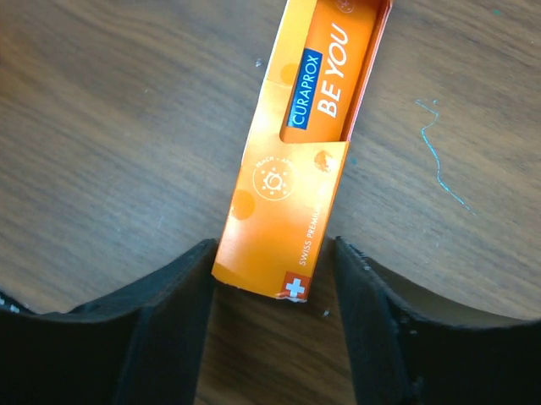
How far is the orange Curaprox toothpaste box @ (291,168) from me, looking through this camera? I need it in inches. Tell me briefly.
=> Depth: 5 inches.
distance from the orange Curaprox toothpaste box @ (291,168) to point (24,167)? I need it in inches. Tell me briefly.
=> Approximately 5 inches.
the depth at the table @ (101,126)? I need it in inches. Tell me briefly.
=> Roughly 6 inches.
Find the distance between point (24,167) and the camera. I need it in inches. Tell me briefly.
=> Looks like 6 inches.
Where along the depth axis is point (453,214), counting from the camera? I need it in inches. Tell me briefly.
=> 6 inches, roughly.
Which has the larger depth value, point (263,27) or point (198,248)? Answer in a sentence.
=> Point (263,27) is more distant.
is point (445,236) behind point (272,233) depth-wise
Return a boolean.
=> True
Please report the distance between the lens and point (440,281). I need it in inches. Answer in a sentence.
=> The depth is 6 inches.
